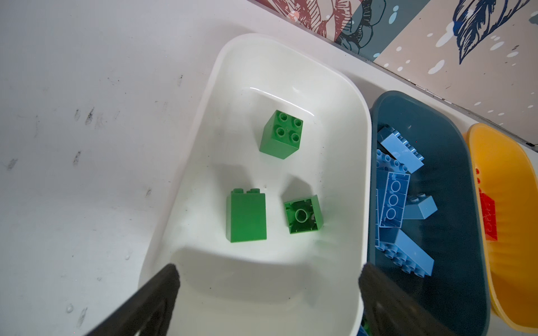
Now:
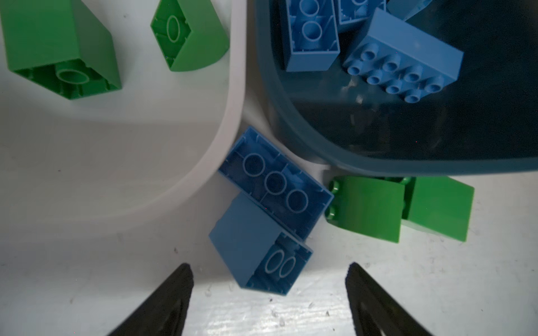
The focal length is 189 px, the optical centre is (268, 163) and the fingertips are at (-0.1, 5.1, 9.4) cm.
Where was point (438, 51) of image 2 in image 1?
[424, 258]
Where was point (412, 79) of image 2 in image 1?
[409, 267]
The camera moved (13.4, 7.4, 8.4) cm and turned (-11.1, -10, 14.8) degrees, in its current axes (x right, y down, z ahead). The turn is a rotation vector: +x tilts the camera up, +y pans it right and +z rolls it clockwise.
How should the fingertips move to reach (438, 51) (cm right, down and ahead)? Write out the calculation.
Match in image 1: (424, 258)
Lens distortion: small, but non-square pixels can throw off triangulation
Estimated depth ≈ 11.8 cm
Right of the camera ≈ 10.7 cm
Down from the camera ≈ -6.6 cm
From the fingertips = (right, down, depth) − fingertips = (10.7, -6.6, 11.8) − (-0.1, 5.1, 9.4) = (10.8, -11.7, 2.4) cm
Would the fingertips close on that exact spot? no
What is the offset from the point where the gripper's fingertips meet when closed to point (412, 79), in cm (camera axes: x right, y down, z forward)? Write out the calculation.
Match in image 1: (409, 267)
Lens distortion: small, but non-square pixels can throw off triangulation
Estimated depth ≈ 12.5 cm
Right of the camera ≈ 9.6 cm
Down from the camera ≈ -5.2 cm
From the fingertips = (right, down, depth) − fingertips = (9.6, -5.2, 12.5) − (-0.1, 5.1, 9.4) = (9.7, -10.3, 3.1) cm
Would the fingertips close on that exact spot? no
